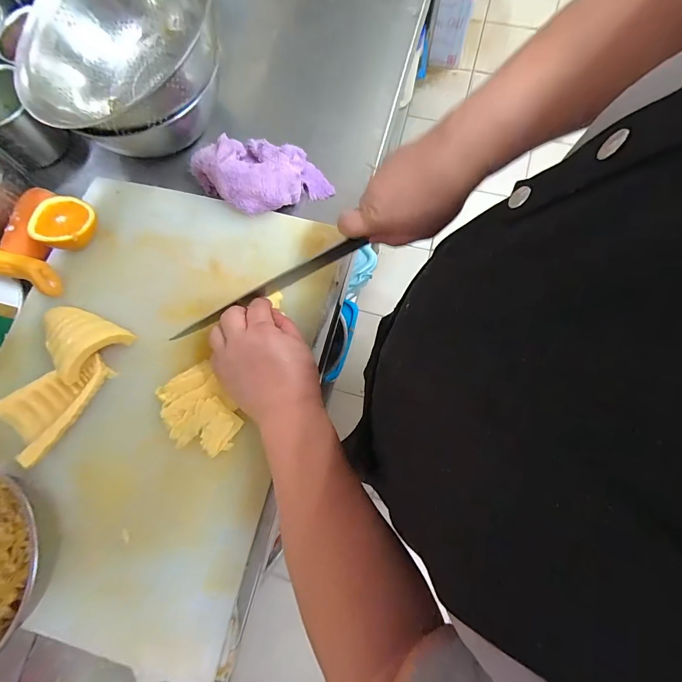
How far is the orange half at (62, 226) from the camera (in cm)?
43.7
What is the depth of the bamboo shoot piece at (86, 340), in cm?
39.3
